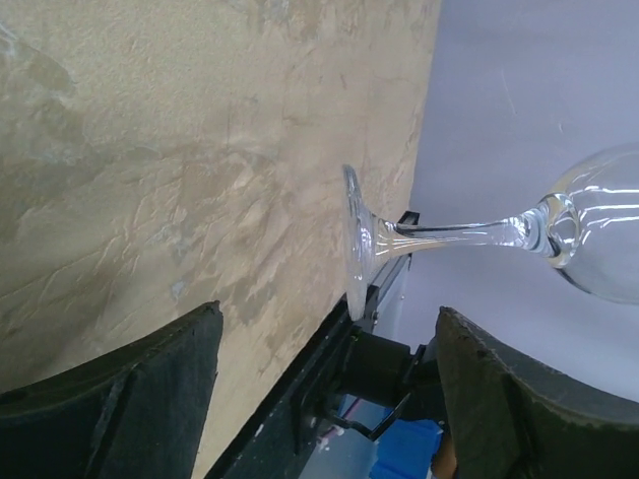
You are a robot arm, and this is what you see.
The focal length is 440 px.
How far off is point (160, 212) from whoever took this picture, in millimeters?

Around 159 millimeters.

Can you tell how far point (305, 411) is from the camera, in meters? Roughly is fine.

About 0.36 meters from the camera.

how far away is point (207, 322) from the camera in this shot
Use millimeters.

Depth: 132 millimeters.

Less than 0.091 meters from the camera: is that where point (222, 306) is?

No

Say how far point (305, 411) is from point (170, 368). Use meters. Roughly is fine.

About 0.28 meters apart.

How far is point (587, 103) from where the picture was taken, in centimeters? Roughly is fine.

51 centimeters.

